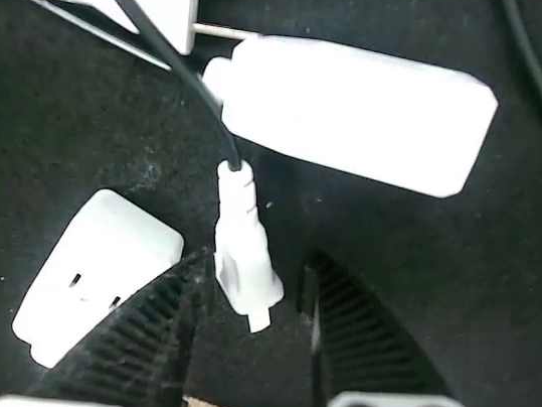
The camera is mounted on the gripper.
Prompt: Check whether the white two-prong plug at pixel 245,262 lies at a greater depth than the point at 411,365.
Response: Yep.

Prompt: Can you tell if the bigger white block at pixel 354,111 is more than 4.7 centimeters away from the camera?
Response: Yep.

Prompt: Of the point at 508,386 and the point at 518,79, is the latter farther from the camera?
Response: Nope.

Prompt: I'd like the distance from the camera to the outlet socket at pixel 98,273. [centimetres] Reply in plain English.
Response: About 11.6 centimeters.

